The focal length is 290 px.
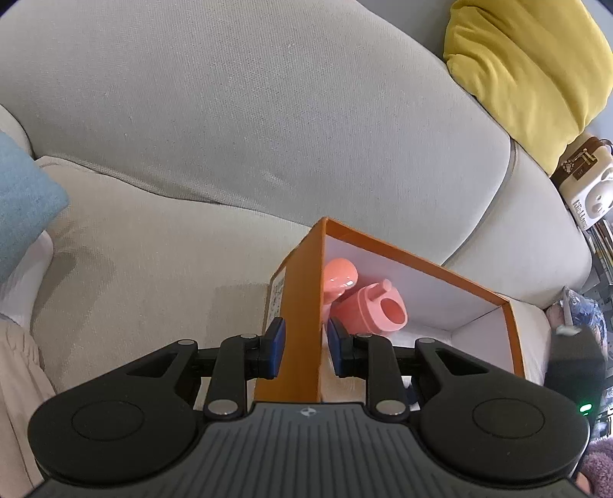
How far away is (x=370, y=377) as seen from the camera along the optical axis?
7.5cm

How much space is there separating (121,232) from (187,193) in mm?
99

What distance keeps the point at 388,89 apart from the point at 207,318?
1.027ft

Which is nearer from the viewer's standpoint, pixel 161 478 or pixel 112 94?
pixel 161 478

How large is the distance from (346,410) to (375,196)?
1.104ft

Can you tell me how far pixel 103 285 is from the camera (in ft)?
0.692

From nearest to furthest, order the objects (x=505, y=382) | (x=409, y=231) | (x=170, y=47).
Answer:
(x=505, y=382), (x=170, y=47), (x=409, y=231)

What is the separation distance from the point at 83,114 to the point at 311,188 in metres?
0.299

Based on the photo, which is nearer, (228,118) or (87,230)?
(87,230)

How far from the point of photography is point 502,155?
1.185 ft

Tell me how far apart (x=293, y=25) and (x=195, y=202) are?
0.228m

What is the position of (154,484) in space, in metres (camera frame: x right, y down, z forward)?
(-0.027, 0.041, 0.035)

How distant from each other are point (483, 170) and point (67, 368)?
22.03 inches

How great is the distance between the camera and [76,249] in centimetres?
21.1

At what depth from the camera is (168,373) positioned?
72mm

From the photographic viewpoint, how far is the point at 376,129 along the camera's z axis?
1.013ft

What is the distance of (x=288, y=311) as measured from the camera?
0.653 feet

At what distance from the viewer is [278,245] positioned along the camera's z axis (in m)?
0.331

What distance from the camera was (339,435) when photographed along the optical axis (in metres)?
0.053

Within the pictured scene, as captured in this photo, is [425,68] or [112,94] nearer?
[112,94]

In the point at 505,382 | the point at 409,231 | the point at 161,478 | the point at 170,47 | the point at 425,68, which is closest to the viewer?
the point at 161,478

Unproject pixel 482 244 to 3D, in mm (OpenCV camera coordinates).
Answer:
(334, -27, 465)

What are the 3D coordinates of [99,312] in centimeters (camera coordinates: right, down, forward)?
(-17.4, 4.5, 19.9)
